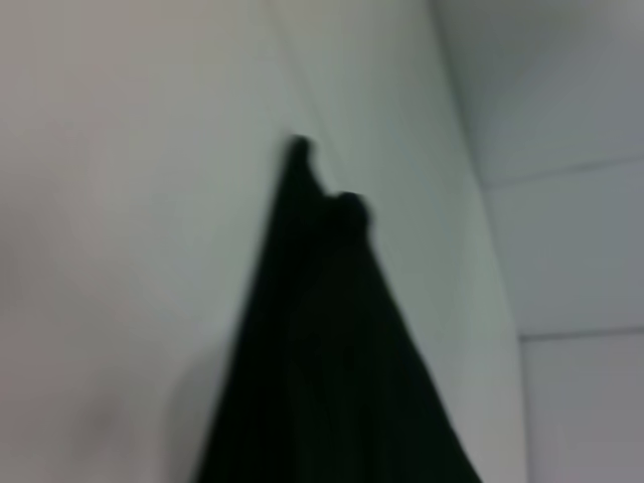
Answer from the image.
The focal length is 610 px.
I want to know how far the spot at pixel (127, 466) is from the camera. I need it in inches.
7.3 in
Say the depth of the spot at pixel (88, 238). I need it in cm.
18.8 cm
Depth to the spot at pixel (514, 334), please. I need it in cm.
124.2 cm
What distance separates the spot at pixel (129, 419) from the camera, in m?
0.189 m
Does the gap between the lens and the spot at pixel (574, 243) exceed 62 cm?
yes
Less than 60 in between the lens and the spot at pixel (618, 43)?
yes
